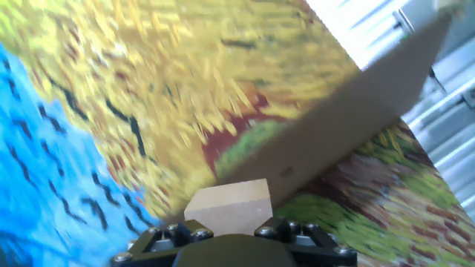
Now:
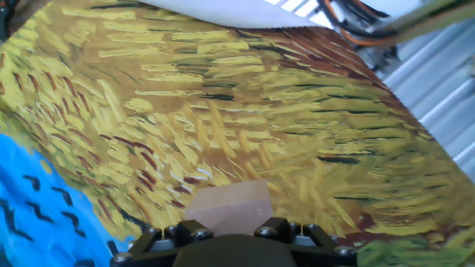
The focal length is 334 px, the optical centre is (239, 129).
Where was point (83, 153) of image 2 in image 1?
[18, 25]
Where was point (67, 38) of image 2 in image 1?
out of view
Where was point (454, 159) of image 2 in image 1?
[346, 49]
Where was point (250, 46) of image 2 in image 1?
out of view
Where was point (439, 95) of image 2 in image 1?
out of view
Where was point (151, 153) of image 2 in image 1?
[74, 28]
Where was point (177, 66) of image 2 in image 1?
out of view
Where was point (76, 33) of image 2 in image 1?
out of view
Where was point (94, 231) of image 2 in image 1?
[25, 93]
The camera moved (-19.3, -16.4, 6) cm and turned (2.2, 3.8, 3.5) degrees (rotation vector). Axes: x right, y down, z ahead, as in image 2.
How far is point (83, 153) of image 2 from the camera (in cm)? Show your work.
Same point in image 1: (18, 25)
Lens distortion: small
With the camera's turn undone = (18, 25) rotated by (-2.2, -3.8, -3.5) degrees = (-19, 49)
Disparity in y = 49 − 153 = -104 px
Pixels from centre = 49 − 129 = -80 px
Depth = (focal length × move down − pixels from centre × move ahead) / disparity = (334 × (-16.4) − (-80) × 6) / (-104) = (-5477.6 − (-480)) / (-104) = -4997.6 / (-104) = 48.1 cm
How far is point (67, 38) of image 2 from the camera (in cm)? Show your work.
Same point in image 1: out of view, so can't triangulate
Depth by eye ≈ 47.4 cm
